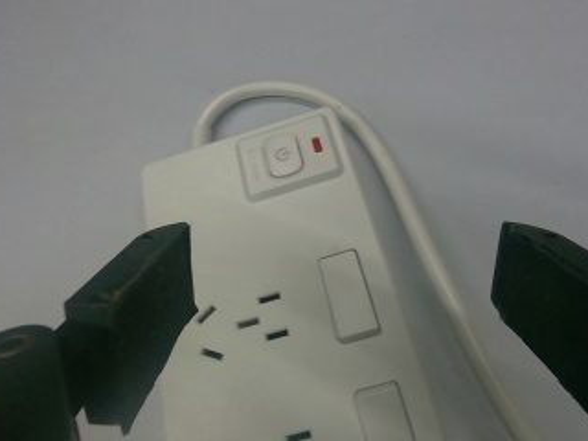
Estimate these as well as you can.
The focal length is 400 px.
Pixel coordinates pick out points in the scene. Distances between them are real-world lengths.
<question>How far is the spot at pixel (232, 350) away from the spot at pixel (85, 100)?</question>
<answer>173 millimetres.</answer>
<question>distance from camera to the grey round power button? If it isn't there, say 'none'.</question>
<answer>153 millimetres.</answer>
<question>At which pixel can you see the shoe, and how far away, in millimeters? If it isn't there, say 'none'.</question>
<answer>none</answer>
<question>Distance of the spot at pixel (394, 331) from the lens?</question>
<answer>124 millimetres.</answer>
